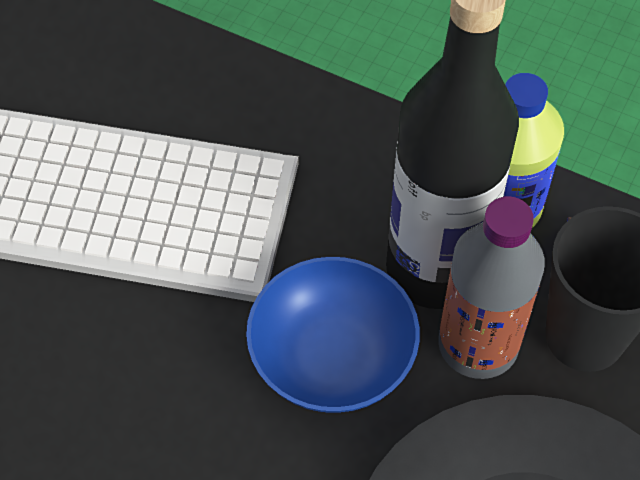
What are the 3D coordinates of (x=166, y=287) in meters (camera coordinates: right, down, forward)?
(-0.116, 0.036, 0.938)

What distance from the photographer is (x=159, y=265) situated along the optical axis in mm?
930

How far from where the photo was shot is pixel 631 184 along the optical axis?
1.824 m

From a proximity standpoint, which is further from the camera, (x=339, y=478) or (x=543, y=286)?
(x=543, y=286)

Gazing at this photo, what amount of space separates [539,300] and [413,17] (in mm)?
1134

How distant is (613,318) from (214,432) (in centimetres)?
28.7

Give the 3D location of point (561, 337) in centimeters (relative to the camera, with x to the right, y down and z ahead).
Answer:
(17.0, 6.9, 87.3)

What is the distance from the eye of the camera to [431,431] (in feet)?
2.821

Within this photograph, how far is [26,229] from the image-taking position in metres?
0.945

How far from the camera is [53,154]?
3.221ft

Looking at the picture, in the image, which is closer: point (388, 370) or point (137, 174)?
point (388, 370)

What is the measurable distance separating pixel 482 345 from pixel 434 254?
71 millimetres

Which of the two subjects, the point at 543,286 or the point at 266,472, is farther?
the point at 543,286

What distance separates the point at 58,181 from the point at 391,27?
1099 mm

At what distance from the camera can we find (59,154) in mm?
982

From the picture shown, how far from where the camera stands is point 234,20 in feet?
6.525

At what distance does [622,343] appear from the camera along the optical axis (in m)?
0.855
